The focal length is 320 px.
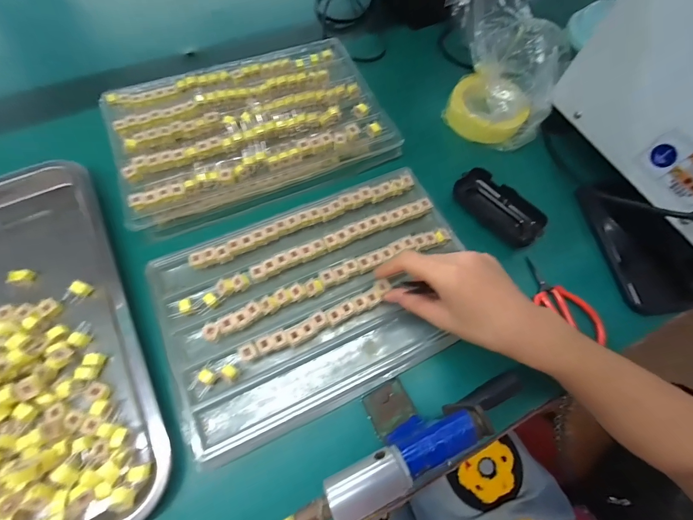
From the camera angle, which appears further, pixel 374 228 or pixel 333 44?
pixel 333 44

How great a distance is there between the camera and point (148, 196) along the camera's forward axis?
0.340 m

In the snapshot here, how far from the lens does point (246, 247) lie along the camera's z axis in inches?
13.72

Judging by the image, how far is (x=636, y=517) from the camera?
473mm

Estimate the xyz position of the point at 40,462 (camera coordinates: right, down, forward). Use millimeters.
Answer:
(-240, 159, 253)

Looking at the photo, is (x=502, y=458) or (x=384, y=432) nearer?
(x=384, y=432)

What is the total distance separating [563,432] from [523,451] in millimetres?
232

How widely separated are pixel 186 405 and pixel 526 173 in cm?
50.8

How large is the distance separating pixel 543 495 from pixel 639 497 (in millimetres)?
205

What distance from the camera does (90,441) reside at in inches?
10.79

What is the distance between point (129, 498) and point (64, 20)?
122.8cm

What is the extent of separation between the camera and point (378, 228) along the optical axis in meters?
0.370

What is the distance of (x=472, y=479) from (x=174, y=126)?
546 millimetres

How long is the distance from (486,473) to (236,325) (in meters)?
0.342

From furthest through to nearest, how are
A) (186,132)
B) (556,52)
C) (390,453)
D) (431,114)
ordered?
(431,114), (556,52), (186,132), (390,453)

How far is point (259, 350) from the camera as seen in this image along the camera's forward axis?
299 millimetres

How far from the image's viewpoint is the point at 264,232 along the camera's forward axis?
35.3 centimetres

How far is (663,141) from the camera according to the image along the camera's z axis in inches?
13.51

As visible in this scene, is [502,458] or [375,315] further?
[502,458]

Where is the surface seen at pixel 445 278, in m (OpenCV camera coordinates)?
(0.083, 0.016, 0.271)

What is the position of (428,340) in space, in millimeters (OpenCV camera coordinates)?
(84, 84, 333)

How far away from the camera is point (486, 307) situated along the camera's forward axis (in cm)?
26.8

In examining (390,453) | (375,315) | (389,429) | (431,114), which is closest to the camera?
(390,453)
